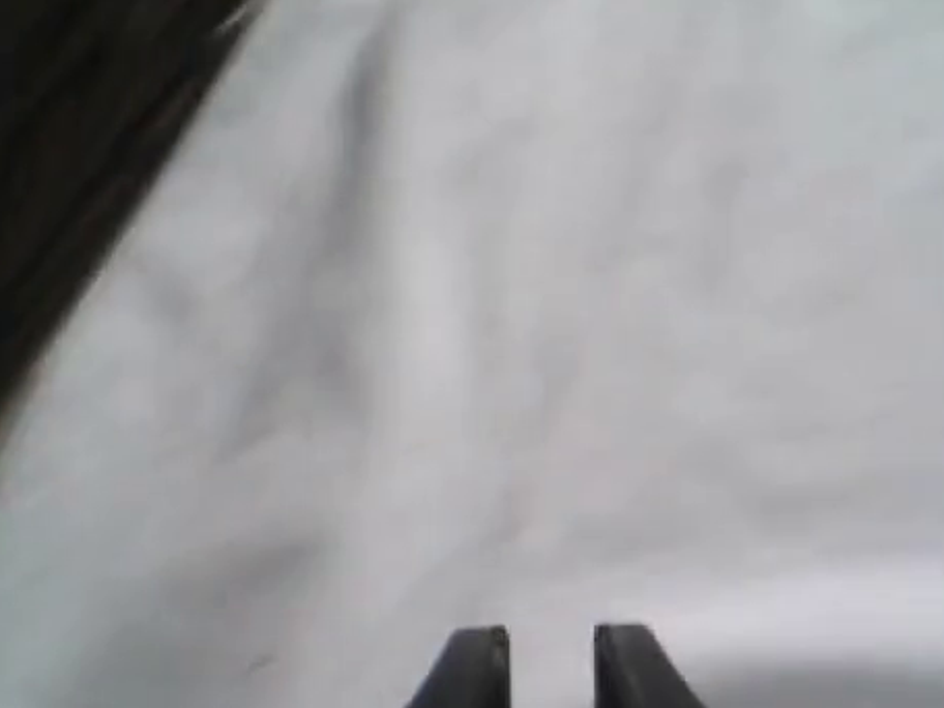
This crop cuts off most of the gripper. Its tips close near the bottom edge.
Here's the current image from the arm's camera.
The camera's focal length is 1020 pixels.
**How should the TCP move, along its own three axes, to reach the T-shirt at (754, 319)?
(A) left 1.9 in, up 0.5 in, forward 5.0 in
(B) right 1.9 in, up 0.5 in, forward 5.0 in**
(B) right 1.9 in, up 0.5 in, forward 5.0 in

